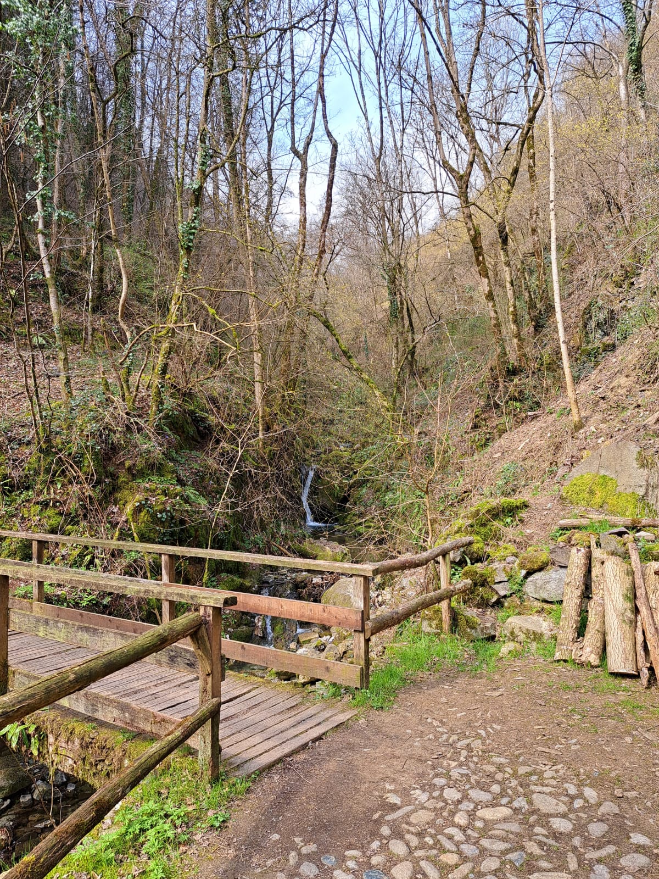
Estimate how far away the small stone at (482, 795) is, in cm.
323.6
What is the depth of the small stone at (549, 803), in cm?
307.6
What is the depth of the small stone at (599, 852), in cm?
265.8
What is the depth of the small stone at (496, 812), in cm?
305.3
